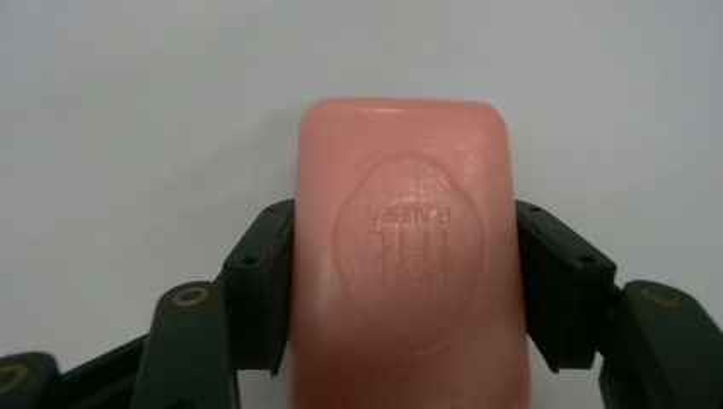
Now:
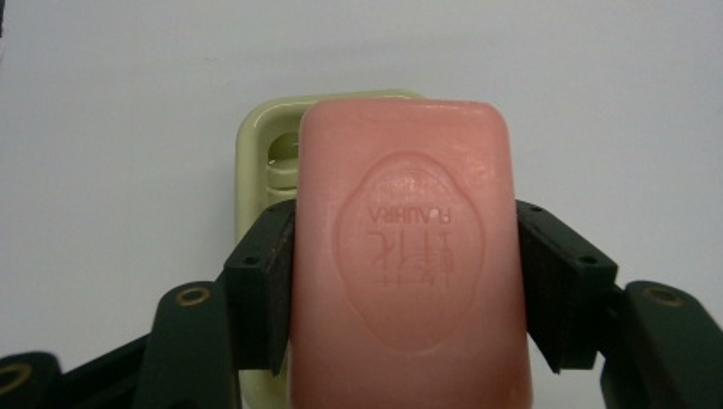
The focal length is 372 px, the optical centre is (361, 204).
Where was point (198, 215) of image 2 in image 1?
out of view
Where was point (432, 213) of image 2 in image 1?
moved
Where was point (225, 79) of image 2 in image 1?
out of view
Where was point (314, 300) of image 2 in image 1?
moved
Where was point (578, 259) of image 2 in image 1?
on the gripper
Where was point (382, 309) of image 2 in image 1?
moved
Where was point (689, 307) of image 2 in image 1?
on the gripper
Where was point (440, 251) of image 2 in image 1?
moved
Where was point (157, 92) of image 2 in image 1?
out of view
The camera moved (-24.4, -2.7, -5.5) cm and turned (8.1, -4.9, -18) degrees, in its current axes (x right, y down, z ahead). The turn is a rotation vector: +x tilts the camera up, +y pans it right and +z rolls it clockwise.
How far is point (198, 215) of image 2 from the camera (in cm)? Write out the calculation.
Match in image 1: out of view, so can't triangulate
Depth ~ 16.7 cm
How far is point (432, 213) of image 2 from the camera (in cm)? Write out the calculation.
Match in image 1: it moved, so can't triangulate
Depth ~ 8.0 cm
